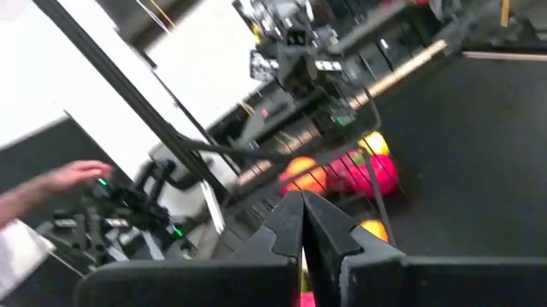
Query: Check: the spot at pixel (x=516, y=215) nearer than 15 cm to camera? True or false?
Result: false
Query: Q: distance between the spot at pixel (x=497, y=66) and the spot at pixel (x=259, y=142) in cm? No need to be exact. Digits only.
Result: 82
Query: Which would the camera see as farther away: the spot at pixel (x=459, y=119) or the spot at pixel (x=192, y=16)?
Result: spot at pixel (x=192, y=16)
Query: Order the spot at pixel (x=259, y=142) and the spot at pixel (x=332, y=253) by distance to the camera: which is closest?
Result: spot at pixel (x=332, y=253)
